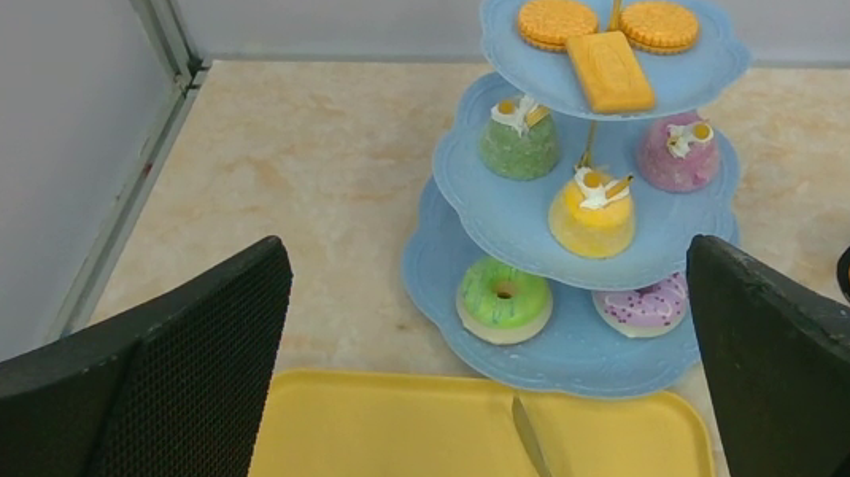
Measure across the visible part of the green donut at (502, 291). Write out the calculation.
Physical size: about 6.4 cm
Edge pixels: (461, 287), (545, 321)
Size in pixels = sqrt((545 - 461)^2 + (321 - 287)^2) = 91 px
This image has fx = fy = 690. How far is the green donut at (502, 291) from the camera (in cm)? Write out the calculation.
Depth = focal length * physical size / size in pixels = 690 * 6.4 / 91 = 48.5 cm
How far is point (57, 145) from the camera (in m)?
0.57
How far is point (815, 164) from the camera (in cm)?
61.5
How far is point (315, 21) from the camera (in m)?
0.73
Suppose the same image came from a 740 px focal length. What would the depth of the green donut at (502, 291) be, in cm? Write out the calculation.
Depth = focal length * physical size / size in pixels = 740 * 6.4 / 91 = 52.0 cm
